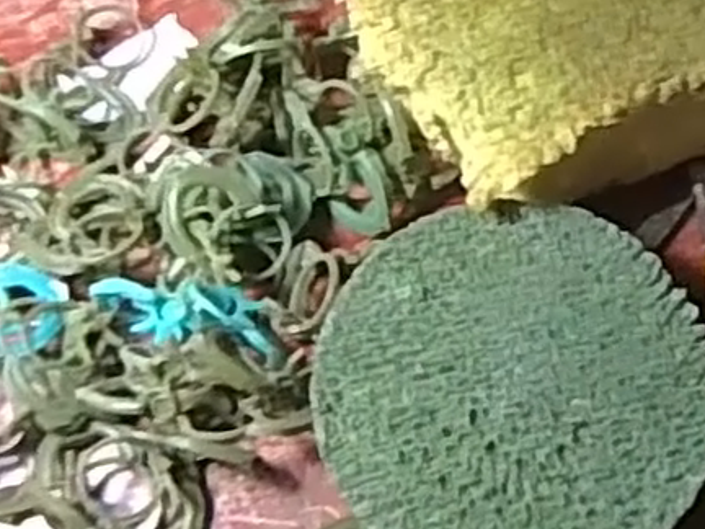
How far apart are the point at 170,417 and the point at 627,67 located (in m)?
0.161

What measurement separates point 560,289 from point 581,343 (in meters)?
0.017

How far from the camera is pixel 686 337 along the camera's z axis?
29.5cm

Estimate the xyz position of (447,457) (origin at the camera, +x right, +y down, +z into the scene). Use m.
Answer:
(0.026, 0.052, 0.287)

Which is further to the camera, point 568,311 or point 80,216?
point 80,216

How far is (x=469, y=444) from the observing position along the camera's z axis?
0.287 m

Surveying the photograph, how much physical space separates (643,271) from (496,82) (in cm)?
7.0

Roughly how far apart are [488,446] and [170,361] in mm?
90

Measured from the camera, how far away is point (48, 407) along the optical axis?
1.015 ft

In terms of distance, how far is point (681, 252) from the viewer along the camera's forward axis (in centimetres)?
33.6

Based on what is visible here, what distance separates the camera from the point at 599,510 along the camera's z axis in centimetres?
27.9

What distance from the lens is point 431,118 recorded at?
1.056ft

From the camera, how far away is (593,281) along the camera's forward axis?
304 millimetres

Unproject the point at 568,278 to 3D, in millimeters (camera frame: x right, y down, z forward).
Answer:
(62, 4, 304)

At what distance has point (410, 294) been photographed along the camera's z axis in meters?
0.305

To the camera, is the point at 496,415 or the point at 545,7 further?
the point at 545,7

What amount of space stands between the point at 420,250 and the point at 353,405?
0.050 metres

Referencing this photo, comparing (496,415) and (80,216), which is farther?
(80,216)

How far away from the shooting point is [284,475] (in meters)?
0.314

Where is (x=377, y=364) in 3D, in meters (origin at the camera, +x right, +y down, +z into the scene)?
(0.007, 0.028, 0.297)

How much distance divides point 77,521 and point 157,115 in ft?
0.423
